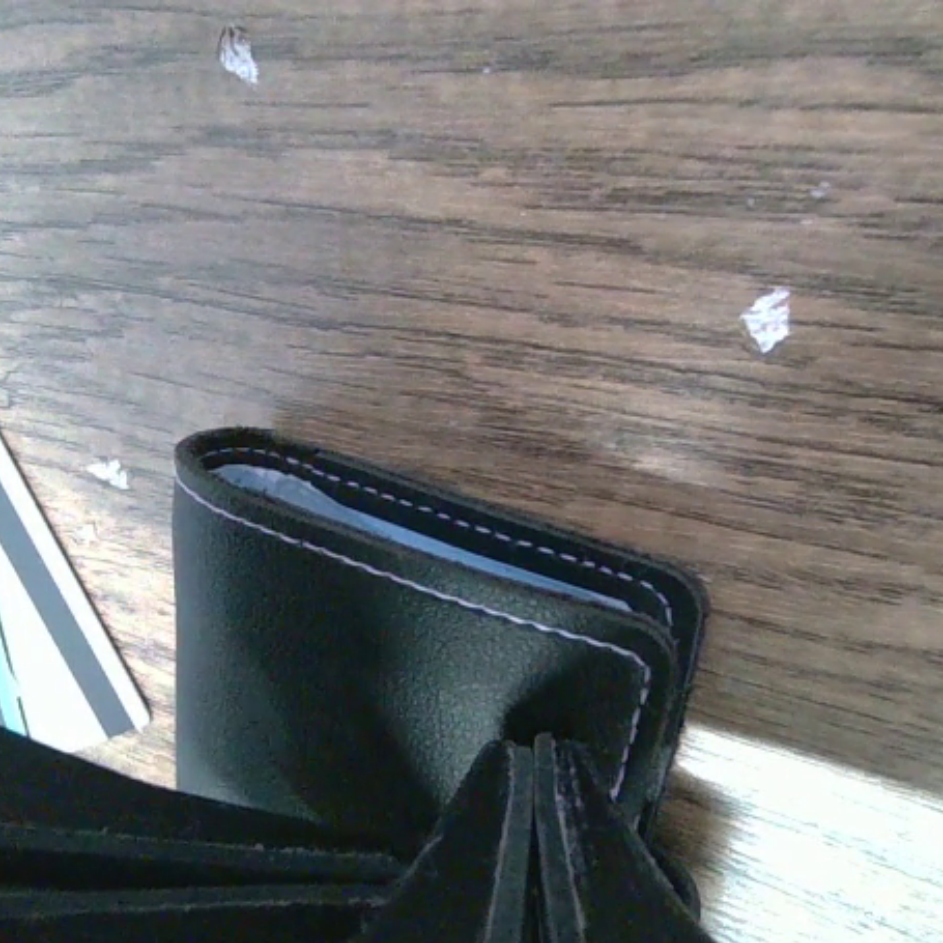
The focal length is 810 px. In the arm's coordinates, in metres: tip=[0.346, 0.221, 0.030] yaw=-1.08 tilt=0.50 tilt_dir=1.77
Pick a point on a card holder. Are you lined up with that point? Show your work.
Card holder: at (384, 622)
Spot straight below the gripper: (590, 720)
Error right in the image: about -0.020 m
Error up in the image: about 0.018 m
Image right, in the arm's axes = (cos(yaw), sin(yaw)) = (cos(-1.08), sin(-1.08)) = (0.471, -0.882)
Image up, in the arm's axes = (-sin(yaw), cos(yaw)) = (0.882, 0.471)
Move = error right * image right + error up * image up = -0.020 * (0.471, -0.882) + 0.018 * (0.882, 0.471) = (0.006, 0.026) m
Goal = tip + move = (0.346, 0.221) + (0.006, 0.026) = (0.352, 0.247) m
Length of the move = sqrt(0.006^2 + 0.026^2) = 0.027 m
Lined up (within 0.02 m)? 0.027 >= 0.02, so no
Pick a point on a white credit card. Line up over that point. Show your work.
White credit card: at (75, 684)
Spot straight below the gripper: (590, 720)
Error right in the image: about -0.117 m
Error up in the image: about -0.027 m, after correcting for the viewing angle (in raw pixels, the point is above the landing spot)
Image right, in the arm's axes = (cos(yaw), sin(yaw)) = (cos(-1.08), sin(-1.08)) = (0.471, -0.882)
Image up, in the arm's axes = (-sin(yaw), cos(yaw)) = (0.882, 0.471)
Move = error right * image right + error up * image up = -0.117 * (0.471, -0.882) + (-0.027) * (0.882, 0.471) = (-0.079, 0.090) m
Goal = tip + move = (0.346, 0.221) + (-0.079, 0.090) = (0.267, 0.311) m
Length of the move = sqrt((-0.079)^2 + 0.090^2) = 0.120 m
Lined up already (within 0.02 m)? 0.120 >= 0.02, so no
